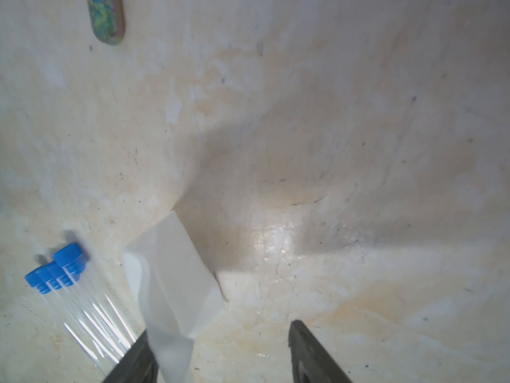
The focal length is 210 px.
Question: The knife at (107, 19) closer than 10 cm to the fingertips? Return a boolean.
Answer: false

